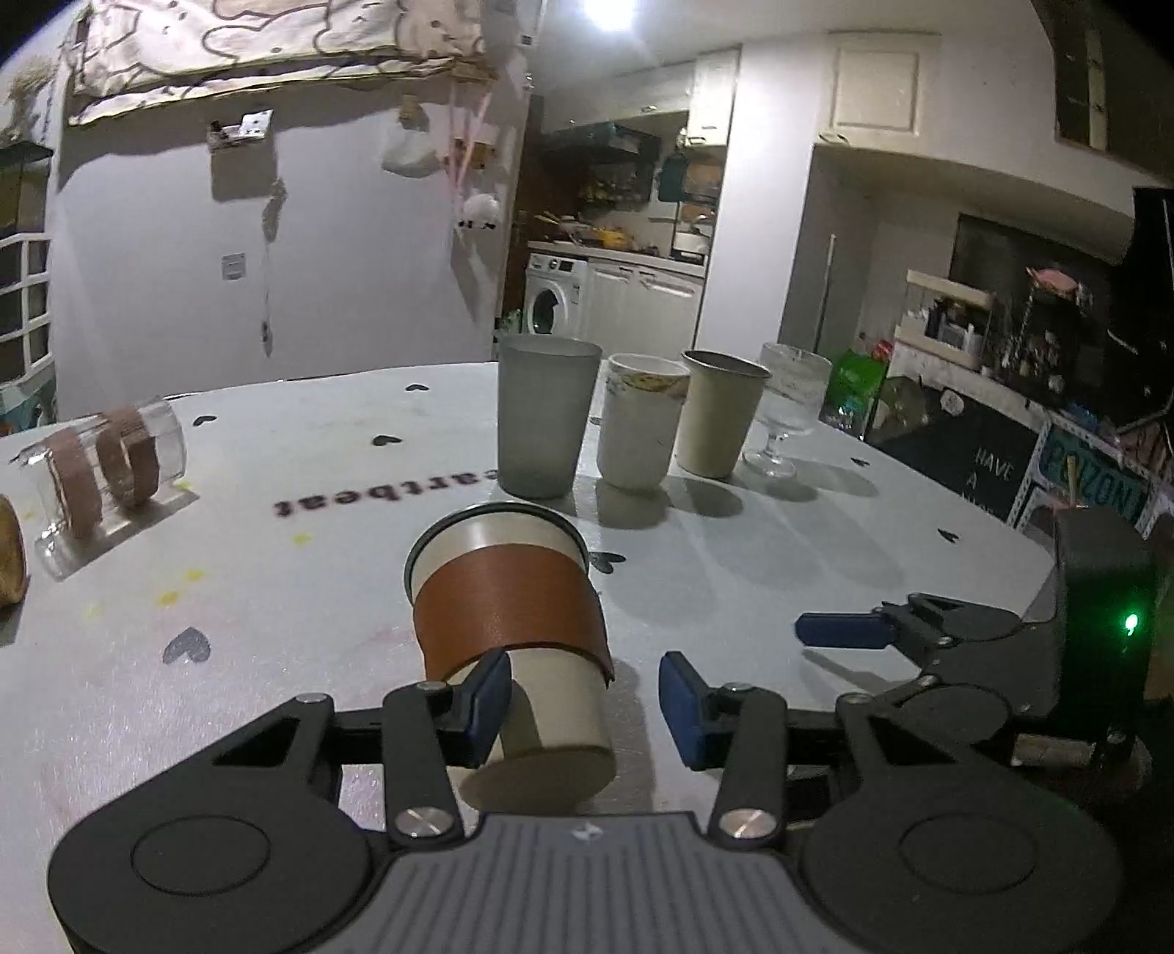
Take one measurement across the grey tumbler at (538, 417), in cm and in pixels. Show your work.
True size ≈ 6.3 cm
Edges: (498, 412), (586, 423)
Size in pixels = √((586 - 498)² + (423 - 412)²) = 89 px
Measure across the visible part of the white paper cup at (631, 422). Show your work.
True size ≈ 5.8 cm
Edges: (602, 419), (677, 427)
Size in pixels = √((677 - 602)² + (427 - 419)²) = 75 px
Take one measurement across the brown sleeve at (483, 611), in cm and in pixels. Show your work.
True size ≈ 6.5 cm
Edges: (414, 611), (601, 613)
Size in pixels = √((601 - 414)² + (613 - 611)²) = 187 px
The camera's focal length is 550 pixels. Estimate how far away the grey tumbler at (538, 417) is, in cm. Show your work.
Distance = focal length × true size / size in pixels = 550 × 6.3 / 89 = 38.9 cm
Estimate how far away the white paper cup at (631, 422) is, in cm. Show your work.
Distance = focal length × true size / size in pixels = 550 × 5.8 / 75 = 42.5 cm
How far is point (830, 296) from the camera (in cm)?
181.9
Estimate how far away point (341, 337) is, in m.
1.13
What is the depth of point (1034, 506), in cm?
116.5
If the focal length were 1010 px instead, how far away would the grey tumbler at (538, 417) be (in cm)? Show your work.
Distance = focal length × true size / size in pixels = 1010 × 6.3 / 89 = 71.5 cm
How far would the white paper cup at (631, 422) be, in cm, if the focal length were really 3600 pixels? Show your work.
Distance = focal length × true size / size in pixels = 3600 × 5.8 / 75 = 278.4 cm
